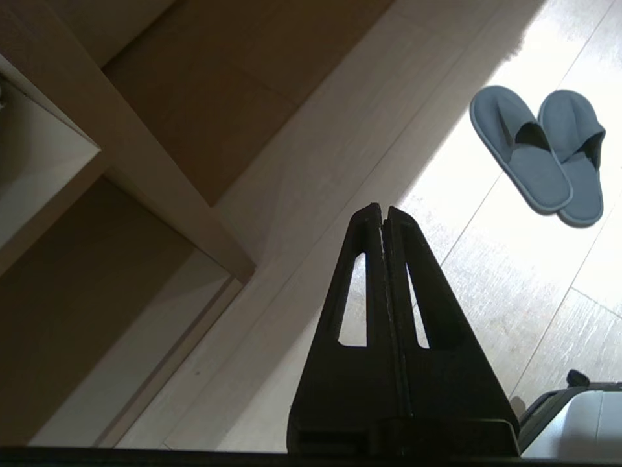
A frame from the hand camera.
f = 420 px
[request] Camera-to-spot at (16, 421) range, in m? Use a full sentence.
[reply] The spot at (16, 421) sits 0.617 metres from the camera.
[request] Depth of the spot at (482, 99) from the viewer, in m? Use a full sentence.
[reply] From the viewpoint of this photo, the spot at (482, 99) is 0.787 metres away.
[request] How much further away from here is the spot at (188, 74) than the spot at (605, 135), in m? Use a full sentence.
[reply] The spot at (188, 74) is farther from the camera than the spot at (605, 135) by 0.123 metres.
